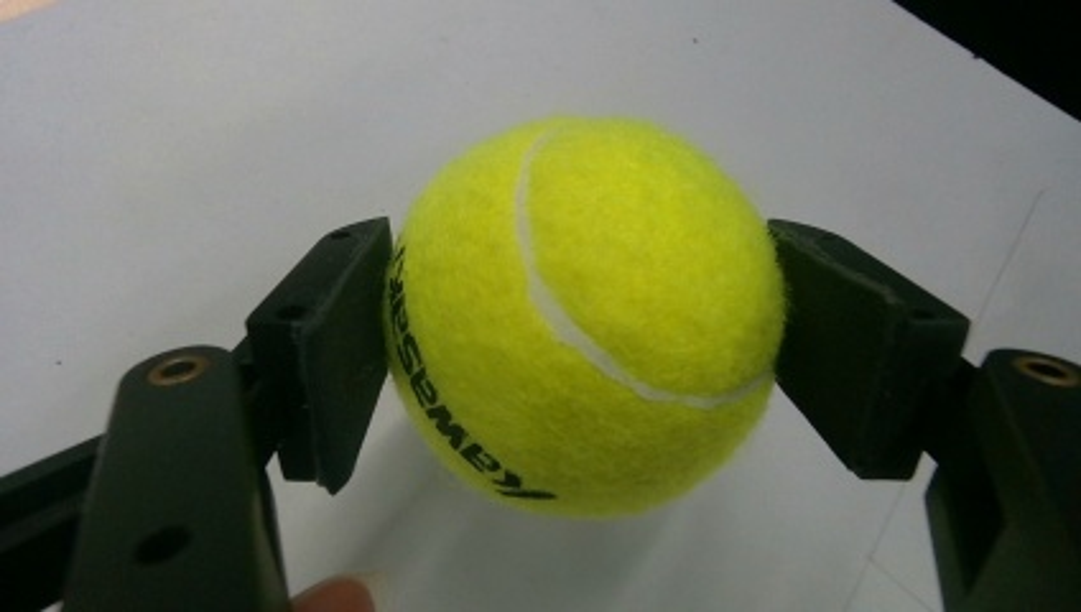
The true width of the tennis ball is 0.066 meters.
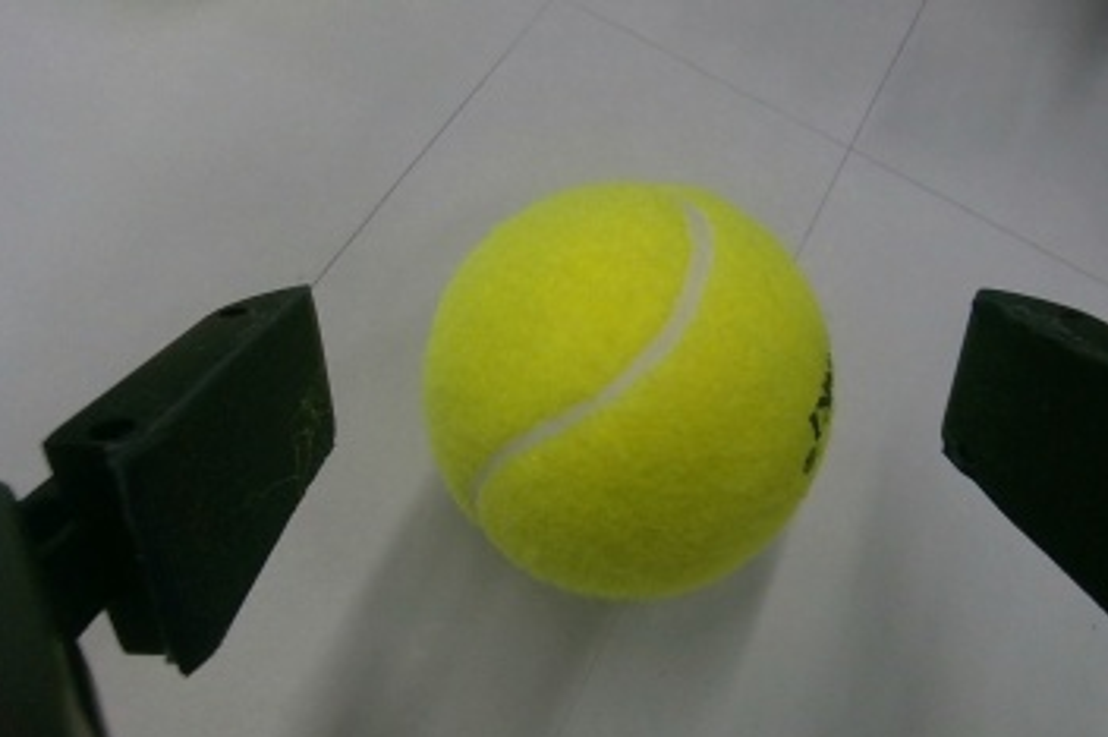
The true width of the yellow-green tennis ball is 0.059 meters.
